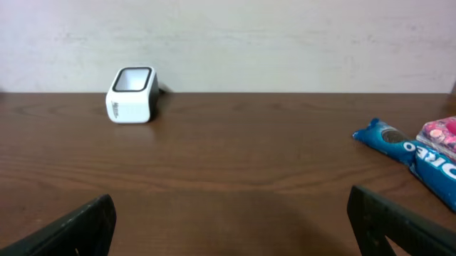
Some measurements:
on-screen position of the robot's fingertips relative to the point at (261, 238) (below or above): above
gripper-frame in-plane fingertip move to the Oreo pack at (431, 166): right by 11 inches; down by 4 inches
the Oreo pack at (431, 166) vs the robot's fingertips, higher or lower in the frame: higher
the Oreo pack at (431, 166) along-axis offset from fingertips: 8 inches
